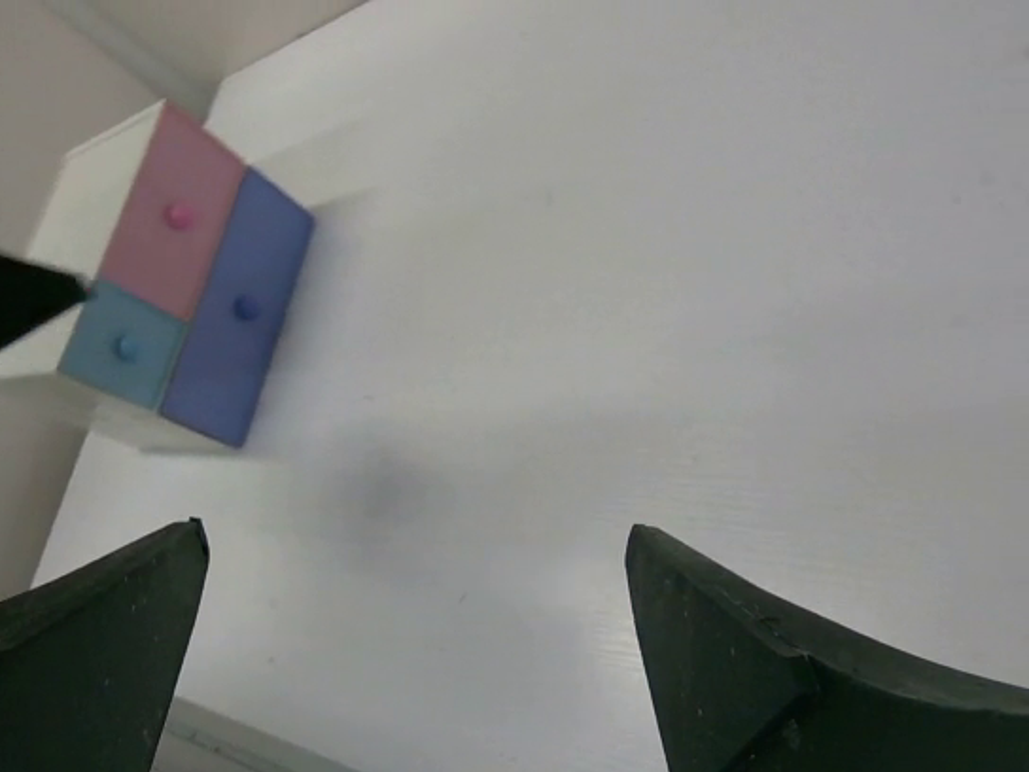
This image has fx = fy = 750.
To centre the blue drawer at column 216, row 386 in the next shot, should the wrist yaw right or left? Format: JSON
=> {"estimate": "left"}
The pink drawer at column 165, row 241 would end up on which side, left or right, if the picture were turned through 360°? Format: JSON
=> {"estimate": "left"}
